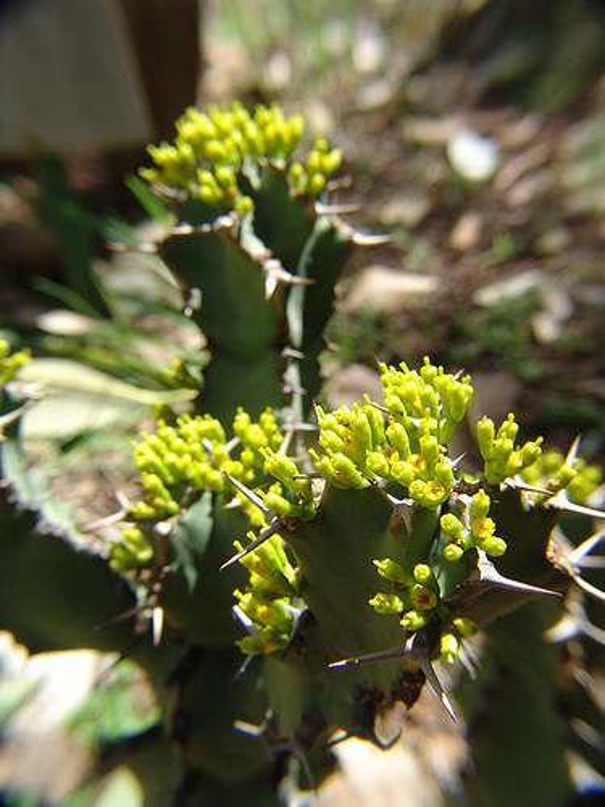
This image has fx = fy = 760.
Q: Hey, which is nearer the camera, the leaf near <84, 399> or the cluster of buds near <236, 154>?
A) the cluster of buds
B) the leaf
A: A)
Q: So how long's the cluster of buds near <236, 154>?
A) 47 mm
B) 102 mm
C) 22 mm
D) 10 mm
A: A)
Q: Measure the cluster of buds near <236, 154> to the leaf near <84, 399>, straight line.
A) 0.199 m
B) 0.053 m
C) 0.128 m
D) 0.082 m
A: C)
